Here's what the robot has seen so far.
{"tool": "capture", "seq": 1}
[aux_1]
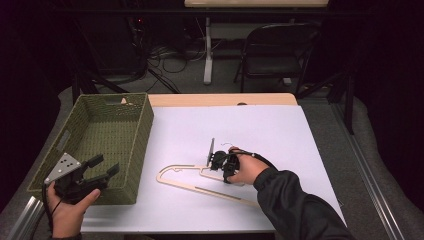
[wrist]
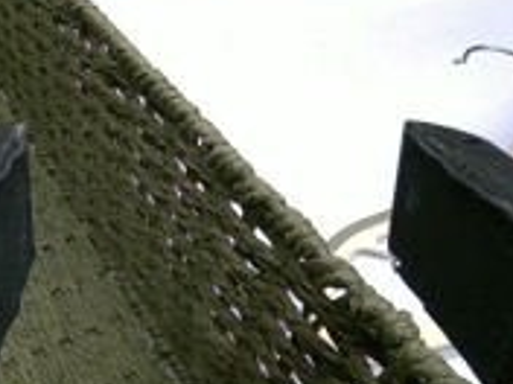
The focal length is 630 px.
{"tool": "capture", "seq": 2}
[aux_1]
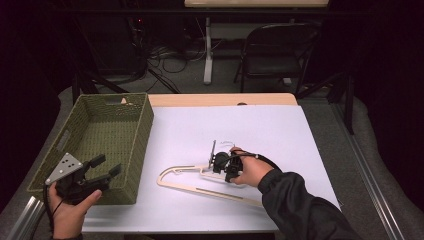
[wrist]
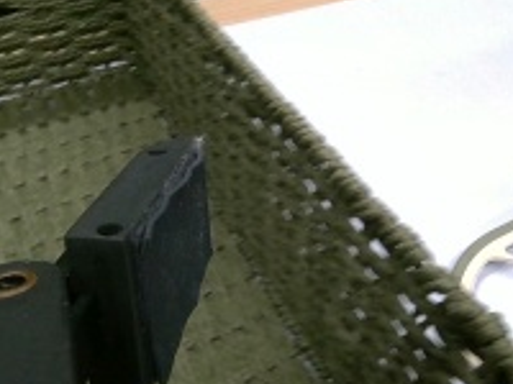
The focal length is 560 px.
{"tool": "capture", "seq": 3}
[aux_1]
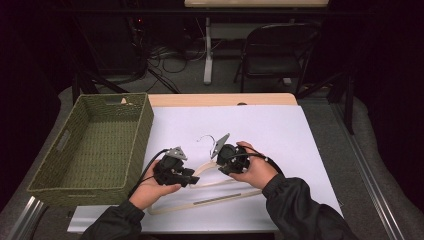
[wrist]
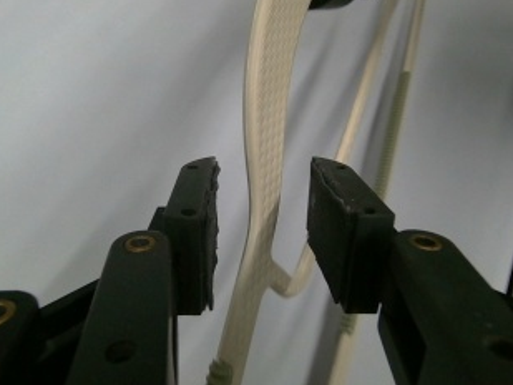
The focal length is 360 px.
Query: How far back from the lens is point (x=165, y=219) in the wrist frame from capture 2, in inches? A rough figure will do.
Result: Around 3 inches.
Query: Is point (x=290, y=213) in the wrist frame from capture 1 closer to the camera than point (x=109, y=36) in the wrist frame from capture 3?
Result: Yes.
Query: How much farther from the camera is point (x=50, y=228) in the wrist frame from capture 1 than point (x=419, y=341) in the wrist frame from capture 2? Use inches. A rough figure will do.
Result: 5 inches.
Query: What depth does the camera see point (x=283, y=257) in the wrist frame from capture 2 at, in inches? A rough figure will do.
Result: Around 9 inches.
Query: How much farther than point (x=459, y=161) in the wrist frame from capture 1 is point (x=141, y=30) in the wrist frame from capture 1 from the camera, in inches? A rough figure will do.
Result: Around 13 inches.
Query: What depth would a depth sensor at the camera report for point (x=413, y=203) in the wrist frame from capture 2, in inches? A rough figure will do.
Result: Around 13 inches.
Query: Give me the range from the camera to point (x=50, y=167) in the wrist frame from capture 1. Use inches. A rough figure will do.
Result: Around 12 inches.
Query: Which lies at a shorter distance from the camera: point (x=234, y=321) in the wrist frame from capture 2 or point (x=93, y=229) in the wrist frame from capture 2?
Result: Point (x=93, y=229) in the wrist frame from capture 2.
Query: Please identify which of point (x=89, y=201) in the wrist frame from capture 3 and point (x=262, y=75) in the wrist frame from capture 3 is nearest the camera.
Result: Point (x=262, y=75) in the wrist frame from capture 3.
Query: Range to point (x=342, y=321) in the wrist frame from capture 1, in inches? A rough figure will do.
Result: Around 6 inches.
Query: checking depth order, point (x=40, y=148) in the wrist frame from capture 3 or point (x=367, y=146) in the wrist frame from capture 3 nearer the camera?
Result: Point (x=40, y=148) in the wrist frame from capture 3.
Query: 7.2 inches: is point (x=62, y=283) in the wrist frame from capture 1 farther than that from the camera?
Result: Yes.
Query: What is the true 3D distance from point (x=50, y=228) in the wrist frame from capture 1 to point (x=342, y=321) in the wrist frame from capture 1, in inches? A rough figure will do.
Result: Around 7 inches.
